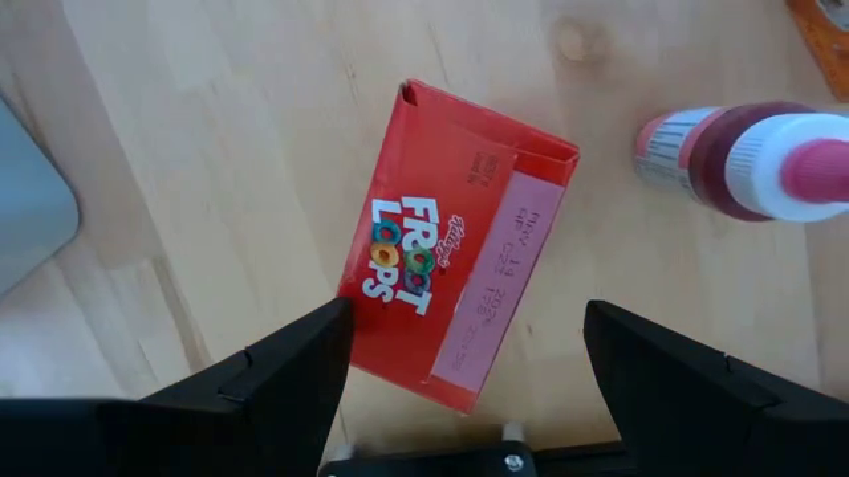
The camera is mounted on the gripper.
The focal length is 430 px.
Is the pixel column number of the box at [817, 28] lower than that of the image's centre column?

no

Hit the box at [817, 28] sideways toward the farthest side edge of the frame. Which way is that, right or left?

left

